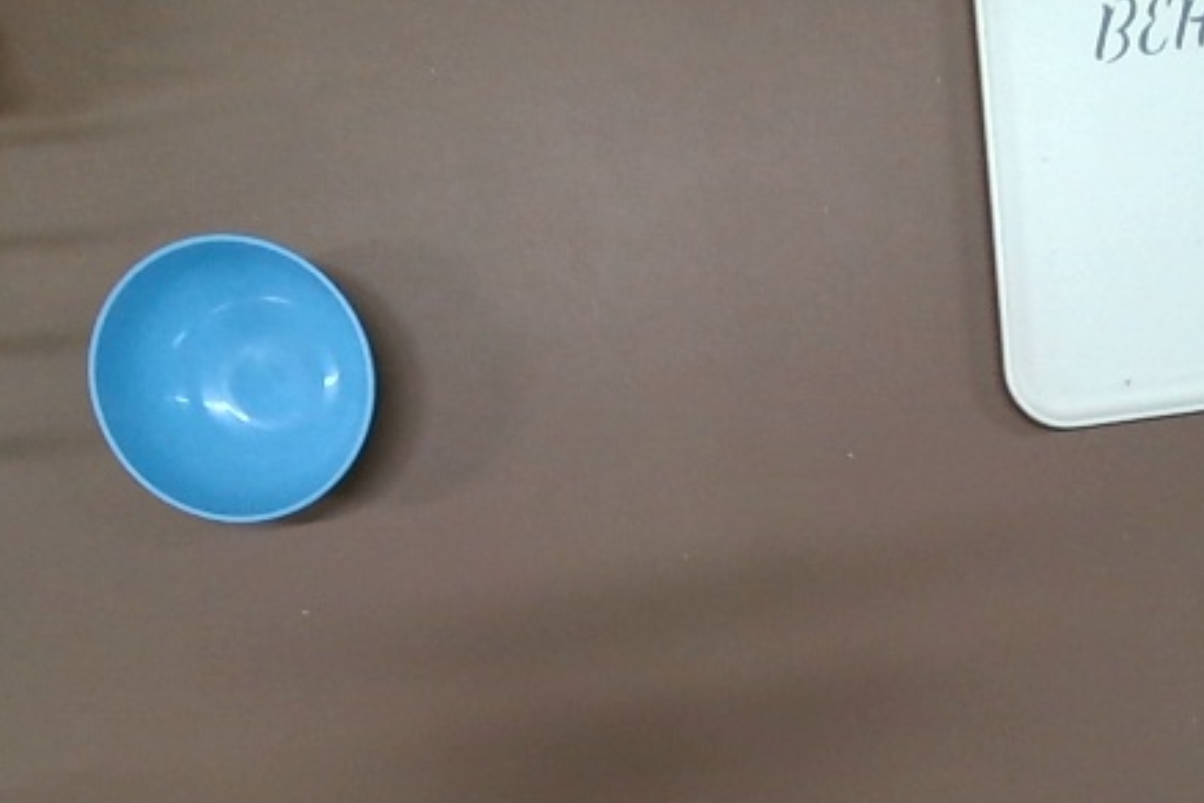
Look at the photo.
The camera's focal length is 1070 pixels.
Prompt: I'm wondering whether the blue bowl at (x=229, y=367) is less wide than 10 cm. Reply YES or NO.
Response: NO.

Prompt: What's the camera depth reading for the blue bowl at (x=229, y=367)? Tell me briefly.
Response: The estimated depth of the blue bowl at (x=229, y=367) from the camera is 53.5 cm.

